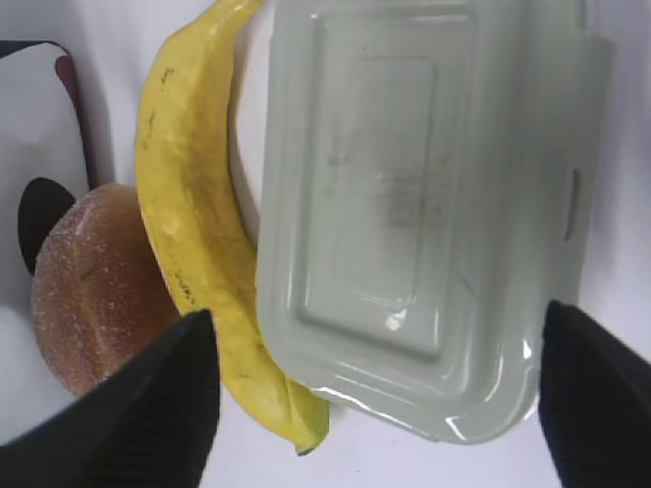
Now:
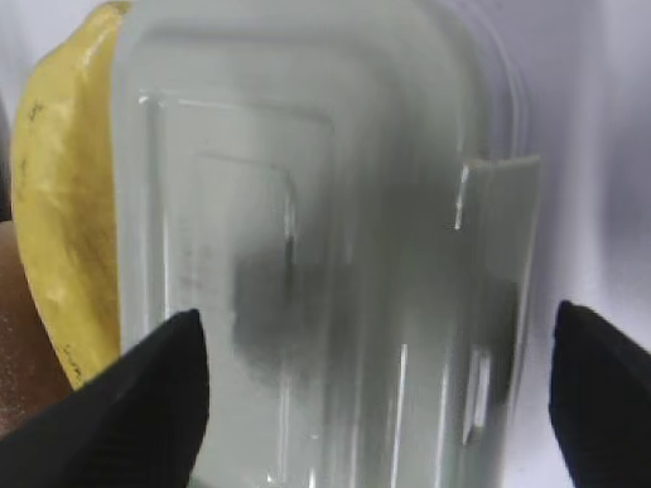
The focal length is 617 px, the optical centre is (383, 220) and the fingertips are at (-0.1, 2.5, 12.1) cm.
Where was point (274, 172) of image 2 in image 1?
[423, 62]
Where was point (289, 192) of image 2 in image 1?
[433, 74]
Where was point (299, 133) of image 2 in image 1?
[448, 26]
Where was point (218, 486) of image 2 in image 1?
[349, 321]
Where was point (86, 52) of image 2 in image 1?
[214, 27]
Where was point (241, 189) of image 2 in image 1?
[393, 78]
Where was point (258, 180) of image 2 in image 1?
[407, 71]
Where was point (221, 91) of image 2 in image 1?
[386, 2]
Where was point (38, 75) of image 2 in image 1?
[170, 44]
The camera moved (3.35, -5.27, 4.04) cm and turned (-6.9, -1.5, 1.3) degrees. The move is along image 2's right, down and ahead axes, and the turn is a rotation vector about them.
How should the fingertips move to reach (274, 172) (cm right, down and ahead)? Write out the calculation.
Same point in image 1: (423, 62)
Lens distortion: small
Without the rotation = (423, 62) rotated by (6.9, 1.5, -1.3) degrees = (437, -22)
Disparity in y = -22 - 172 = -194 px
Pixels from centre = -22 - 220 = -242 px
Depth = (focal length * move down - pixels from centre * move ahead) / disparity = (617 * (-5.27) - (-242) * 4.04) / (-194) = (-3251.59 - (-977.68)) / (-194) = -2273.91 / (-194) = 11.7 cm
Right of the camera = (x - centre x) * depth / focal length = (274 - 383) * 11.7 / 617 = -2.1 cm
Down from the camera = (y - centre y) * depth / focal length = (172 - 220) * 11.7 / 617 = -0.9 cm
From the fingertips = (right, down, depth) - fingertips = (-2.1, -0.9, 11.7) - (-0.1, 2.5, 12.1) = (-2.0, -3.4, -0.4) cm
Between the fingers? no
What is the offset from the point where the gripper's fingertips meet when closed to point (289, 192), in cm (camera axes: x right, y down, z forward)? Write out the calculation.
Same point in image 1: (433, 74)
Lens distortion: small
Without the rotation = (433, 74) rotated by (6.9, 1.5, -1.3) degrees = (447, -9)
Disparity in y = -9 - 192 = -201 px
Pixels from centre = -9 - 220 = -229 px
Depth = (focal length * move down - pixels from centre * move ahead) / disparity = (617 * (-5.27) - (-229) * 4.04) / (-201) = (-3251.59 - (-925.16)) / (-201) = -2326.43 / (-201) = 11.6 cm
Right of the camera = (x - centre x) * depth / focal length = (289 - 383) * 11.6 / 617 = -1.8 cm
Down from the camera = (y - centre y) * depth / focal length = (192 - 220) * 11.6 / 617 = -0.5 cm
From the fingertips = (right, down, depth) - fingertips = (-1.8, -0.5, 11.6) - (-0.1, 2.5, 12.1) = (-1.7, -3.0, -0.5) cm
Between the fingers? no
